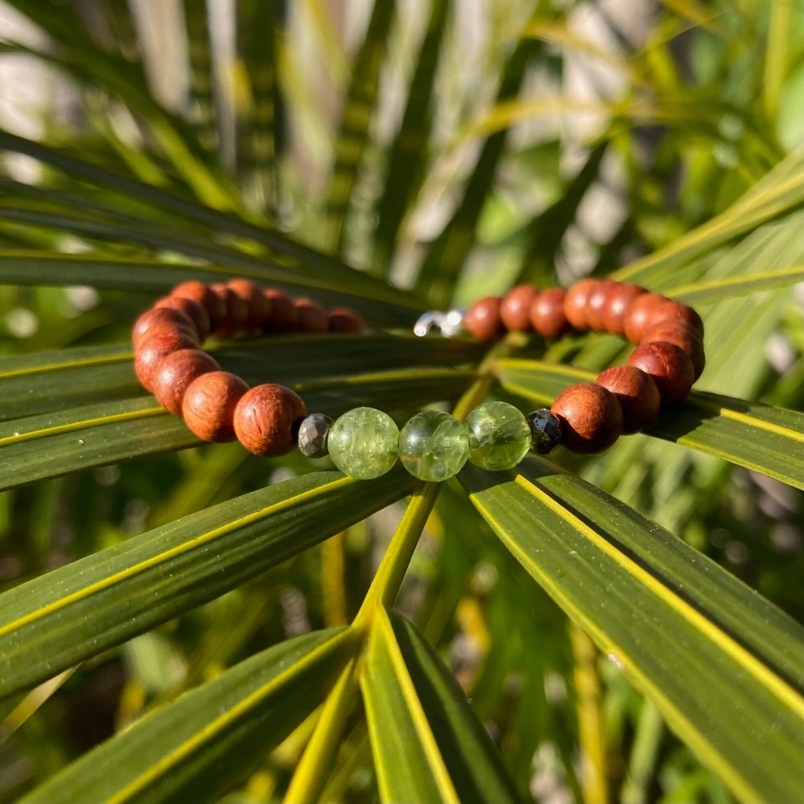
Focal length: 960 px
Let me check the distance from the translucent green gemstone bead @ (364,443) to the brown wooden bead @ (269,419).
0.5 inches
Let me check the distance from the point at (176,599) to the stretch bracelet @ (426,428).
1.3 inches
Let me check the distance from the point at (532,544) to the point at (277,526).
1.0 inches
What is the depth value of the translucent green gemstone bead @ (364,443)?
4.2 inches
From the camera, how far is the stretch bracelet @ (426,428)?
4.2 inches
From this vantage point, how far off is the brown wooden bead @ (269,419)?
4.4 inches
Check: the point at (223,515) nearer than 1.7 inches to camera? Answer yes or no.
no
